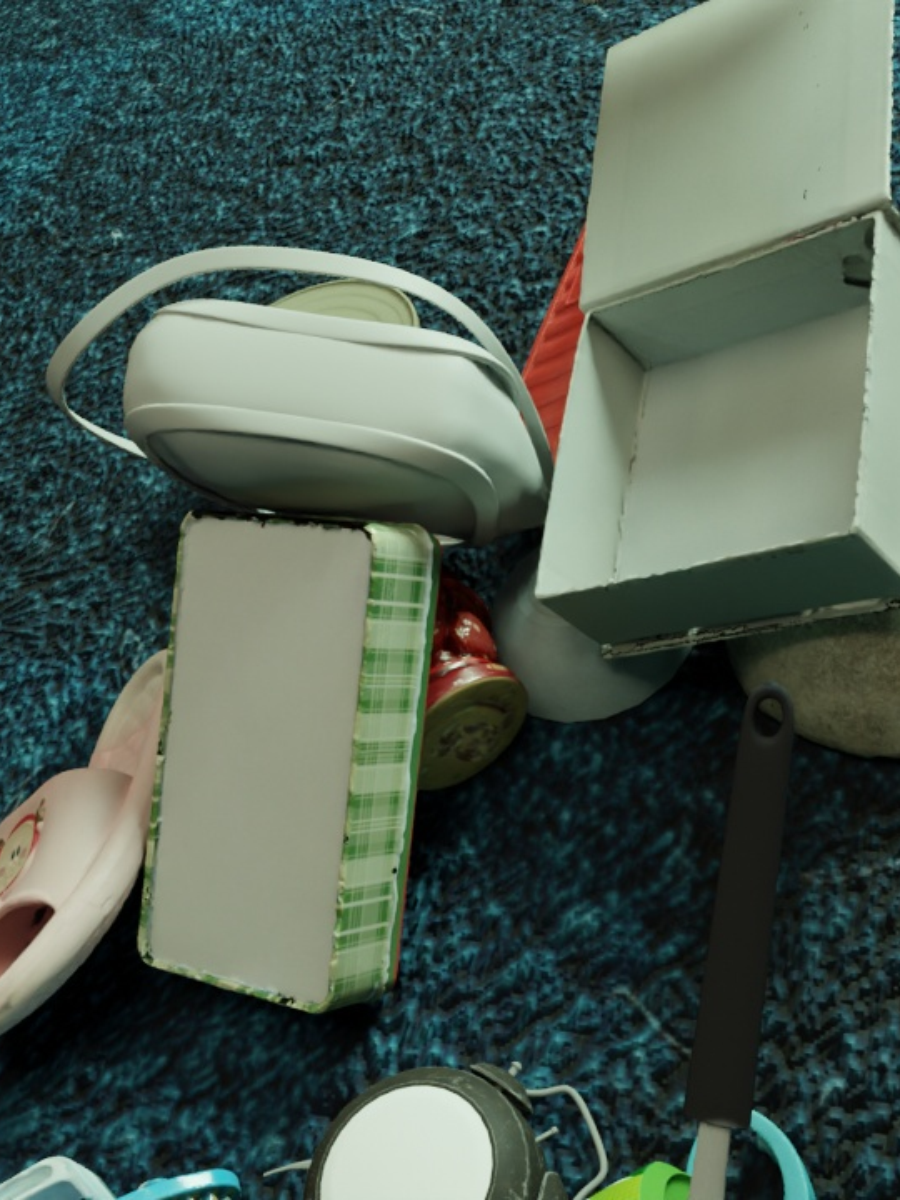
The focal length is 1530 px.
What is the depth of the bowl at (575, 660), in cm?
73.9
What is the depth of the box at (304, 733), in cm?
65.7
